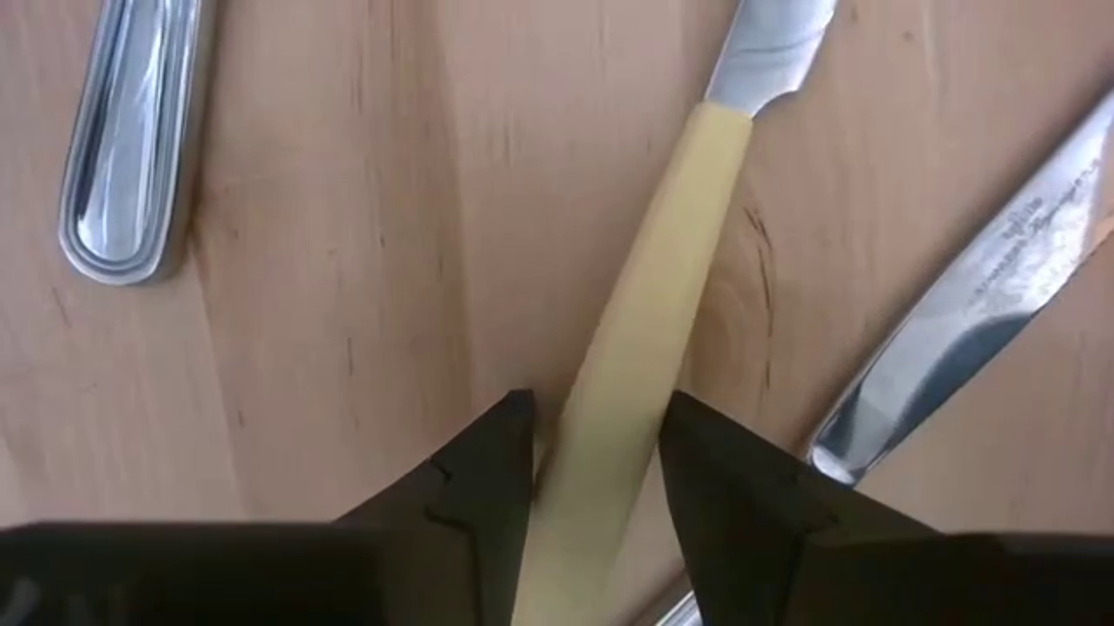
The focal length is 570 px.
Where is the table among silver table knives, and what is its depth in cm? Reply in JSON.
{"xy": [127, 141], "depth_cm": 9.0}
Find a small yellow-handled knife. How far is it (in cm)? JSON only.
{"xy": [653, 277], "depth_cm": 8.9}
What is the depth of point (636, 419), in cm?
9.2
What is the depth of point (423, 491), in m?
0.065
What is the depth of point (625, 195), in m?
0.091
